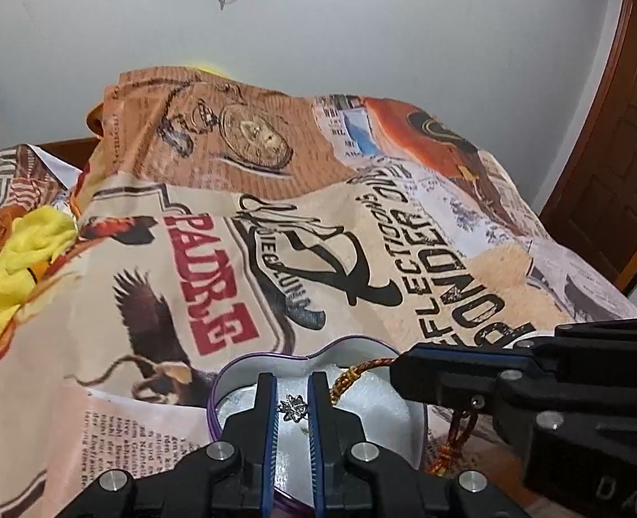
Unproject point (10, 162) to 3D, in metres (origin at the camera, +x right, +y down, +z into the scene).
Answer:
(-0.718, -0.260, 0.564)

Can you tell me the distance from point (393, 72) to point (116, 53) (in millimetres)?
1109

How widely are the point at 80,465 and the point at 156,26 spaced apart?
1364 mm

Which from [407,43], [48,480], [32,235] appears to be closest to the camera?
[48,480]

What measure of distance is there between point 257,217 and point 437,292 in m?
0.187

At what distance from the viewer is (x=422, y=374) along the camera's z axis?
0.114m

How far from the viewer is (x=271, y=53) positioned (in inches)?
46.02

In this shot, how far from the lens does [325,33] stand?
1.157 m

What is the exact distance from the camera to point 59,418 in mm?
115

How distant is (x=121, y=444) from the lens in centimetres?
12.0

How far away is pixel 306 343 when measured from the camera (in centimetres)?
20.4

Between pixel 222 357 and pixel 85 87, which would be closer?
pixel 222 357

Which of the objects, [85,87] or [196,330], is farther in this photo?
[85,87]

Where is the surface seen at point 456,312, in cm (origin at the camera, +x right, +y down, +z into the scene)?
(10.4, 3.7, 24.5)

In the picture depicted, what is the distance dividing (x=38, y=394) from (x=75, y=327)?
43 millimetres

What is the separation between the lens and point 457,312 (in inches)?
9.62

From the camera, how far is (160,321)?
180mm

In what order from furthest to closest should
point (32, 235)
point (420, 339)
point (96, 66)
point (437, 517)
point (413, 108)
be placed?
point (96, 66)
point (413, 108)
point (32, 235)
point (420, 339)
point (437, 517)

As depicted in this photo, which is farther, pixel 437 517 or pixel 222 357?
pixel 222 357

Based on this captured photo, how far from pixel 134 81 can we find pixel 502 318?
0.544m

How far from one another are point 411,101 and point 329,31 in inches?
19.50

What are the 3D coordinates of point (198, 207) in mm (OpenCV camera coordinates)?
(-141, -64, 397)

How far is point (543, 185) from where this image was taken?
195.7 cm
